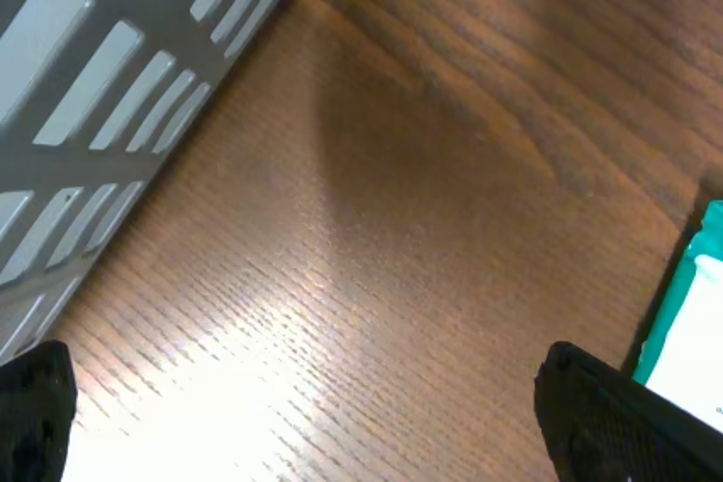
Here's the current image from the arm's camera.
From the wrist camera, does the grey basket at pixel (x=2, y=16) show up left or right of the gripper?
Left
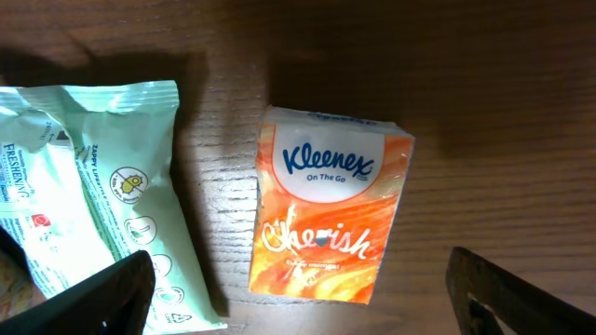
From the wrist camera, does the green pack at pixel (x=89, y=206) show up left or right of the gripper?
Left
